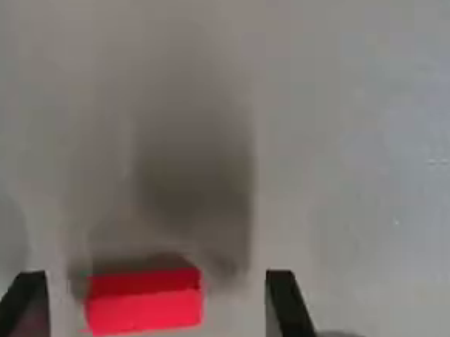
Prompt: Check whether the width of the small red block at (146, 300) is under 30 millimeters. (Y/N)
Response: Y.

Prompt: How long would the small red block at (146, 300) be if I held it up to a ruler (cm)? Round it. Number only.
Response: 3

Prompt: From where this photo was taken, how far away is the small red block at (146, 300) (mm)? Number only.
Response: 160

